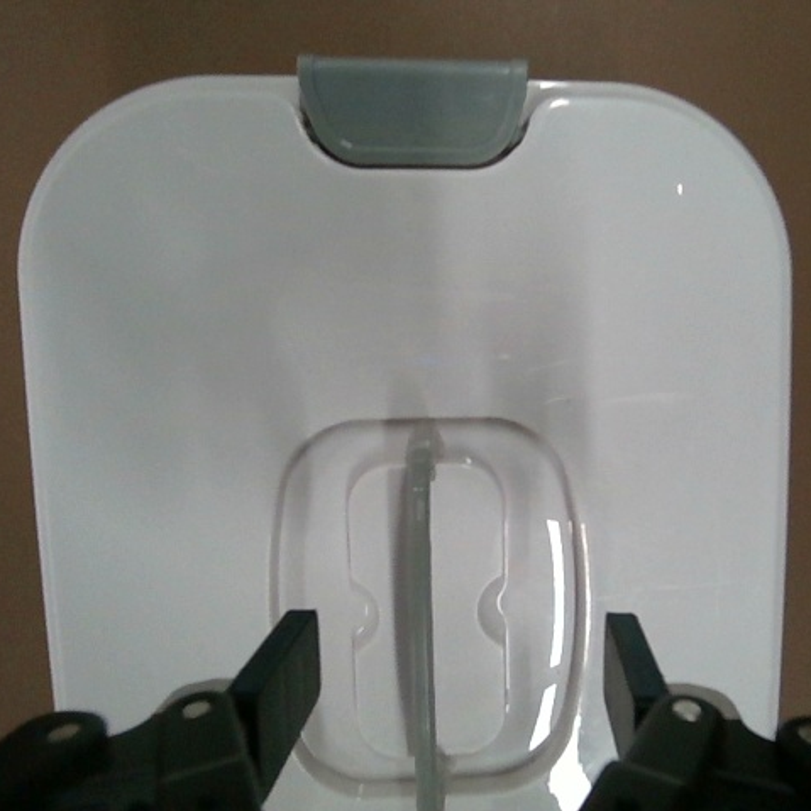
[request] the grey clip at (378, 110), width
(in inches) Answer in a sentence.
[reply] Measured across, the grey clip at (378, 110) comes to 1.1 inches.
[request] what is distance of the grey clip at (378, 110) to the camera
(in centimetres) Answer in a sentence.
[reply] Along the camera's viewing axis, the grey clip at (378, 110) is 18.5 centimetres out.
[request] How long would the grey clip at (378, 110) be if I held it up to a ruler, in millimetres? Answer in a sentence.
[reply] At its longest, the grey clip at (378, 110) measures roughly 61 millimetres.
